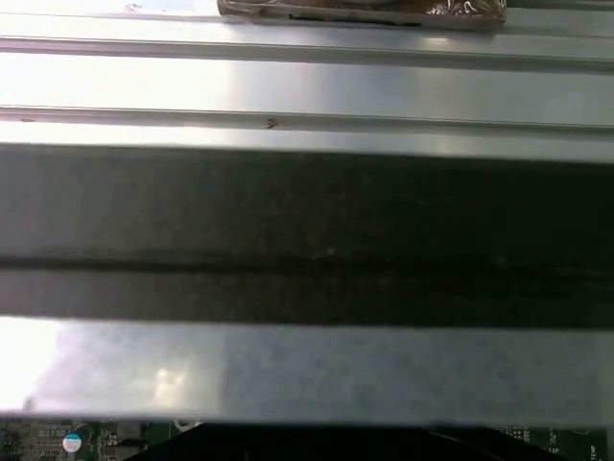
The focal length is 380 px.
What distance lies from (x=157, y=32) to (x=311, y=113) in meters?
0.098

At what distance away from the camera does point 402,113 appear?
212 millimetres

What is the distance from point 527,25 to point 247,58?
163 mm

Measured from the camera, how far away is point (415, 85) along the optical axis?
8.41 inches

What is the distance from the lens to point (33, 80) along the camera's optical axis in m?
0.208

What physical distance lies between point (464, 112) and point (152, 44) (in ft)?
0.590

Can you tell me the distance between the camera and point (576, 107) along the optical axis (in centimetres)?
21.4

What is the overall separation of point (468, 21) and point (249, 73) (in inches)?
4.93

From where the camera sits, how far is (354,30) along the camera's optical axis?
0.214m

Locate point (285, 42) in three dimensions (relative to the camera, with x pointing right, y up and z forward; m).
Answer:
(-0.011, 0.108, 0.213)

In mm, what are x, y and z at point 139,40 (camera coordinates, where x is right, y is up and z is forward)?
(-93, 109, 212)

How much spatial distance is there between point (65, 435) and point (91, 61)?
19.0 cm

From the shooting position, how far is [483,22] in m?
0.210

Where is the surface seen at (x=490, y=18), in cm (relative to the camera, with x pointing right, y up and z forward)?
(10.3, 11.9, 20.8)

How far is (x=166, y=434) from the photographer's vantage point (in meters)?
0.167

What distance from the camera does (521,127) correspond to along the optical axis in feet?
0.695

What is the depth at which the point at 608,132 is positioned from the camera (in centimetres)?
21.3

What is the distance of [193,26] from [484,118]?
0.172 m
